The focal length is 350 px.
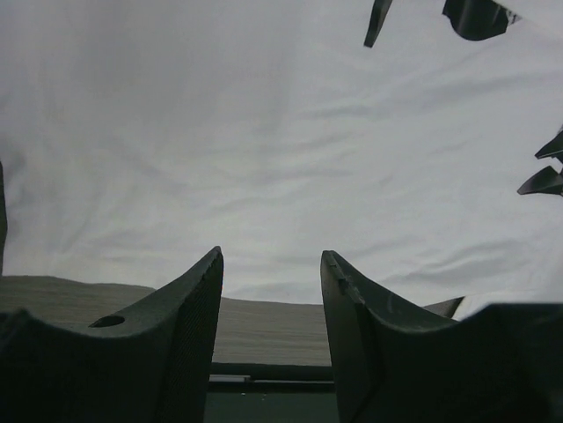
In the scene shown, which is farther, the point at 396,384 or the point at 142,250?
the point at 142,250

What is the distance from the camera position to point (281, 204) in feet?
0.833

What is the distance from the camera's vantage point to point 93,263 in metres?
0.245

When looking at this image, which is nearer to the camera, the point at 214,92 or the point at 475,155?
the point at 214,92

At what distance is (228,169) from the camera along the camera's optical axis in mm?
235

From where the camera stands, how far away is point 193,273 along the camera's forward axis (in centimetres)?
11.4

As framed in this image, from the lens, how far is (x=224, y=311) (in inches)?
11.31

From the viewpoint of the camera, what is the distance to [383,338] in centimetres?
6.4

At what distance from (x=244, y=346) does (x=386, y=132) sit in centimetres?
21.7

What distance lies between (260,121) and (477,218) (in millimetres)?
206

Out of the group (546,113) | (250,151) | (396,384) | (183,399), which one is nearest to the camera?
(396,384)

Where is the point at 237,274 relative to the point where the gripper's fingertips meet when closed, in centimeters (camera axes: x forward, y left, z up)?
(12.3, 3.2, -3.0)

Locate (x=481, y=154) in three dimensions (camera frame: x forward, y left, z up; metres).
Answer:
(0.270, -0.157, 0.046)

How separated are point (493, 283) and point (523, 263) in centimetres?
3.5

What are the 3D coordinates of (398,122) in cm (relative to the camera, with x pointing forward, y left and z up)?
(24.4, -8.2, 6.4)

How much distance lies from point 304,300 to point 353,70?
18.6 centimetres

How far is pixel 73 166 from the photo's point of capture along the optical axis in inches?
8.44

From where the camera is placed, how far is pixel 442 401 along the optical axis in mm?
50

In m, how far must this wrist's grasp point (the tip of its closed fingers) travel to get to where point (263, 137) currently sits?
0.107

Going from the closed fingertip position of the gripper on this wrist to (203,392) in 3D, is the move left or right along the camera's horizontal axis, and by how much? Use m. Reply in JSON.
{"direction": "left", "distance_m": 0.021}

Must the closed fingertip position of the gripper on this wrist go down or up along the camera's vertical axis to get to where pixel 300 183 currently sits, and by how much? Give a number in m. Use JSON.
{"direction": "up", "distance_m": 0.040}

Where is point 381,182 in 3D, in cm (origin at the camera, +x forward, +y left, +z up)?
(26.3, -7.5, 2.3)

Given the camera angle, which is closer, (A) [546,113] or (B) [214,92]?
(B) [214,92]

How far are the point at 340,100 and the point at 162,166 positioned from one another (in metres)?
0.126

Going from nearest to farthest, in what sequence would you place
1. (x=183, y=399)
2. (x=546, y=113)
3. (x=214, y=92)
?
(x=183, y=399) → (x=214, y=92) → (x=546, y=113)

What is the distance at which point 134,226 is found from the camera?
0.239 metres

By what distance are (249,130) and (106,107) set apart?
0.087 metres
